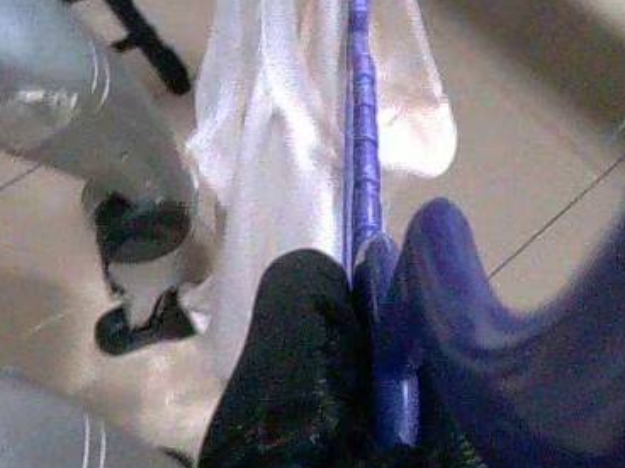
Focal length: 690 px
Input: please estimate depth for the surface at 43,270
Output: 955 mm.
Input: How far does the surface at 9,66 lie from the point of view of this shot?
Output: 359 mm.
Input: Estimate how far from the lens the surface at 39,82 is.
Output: 375 mm.
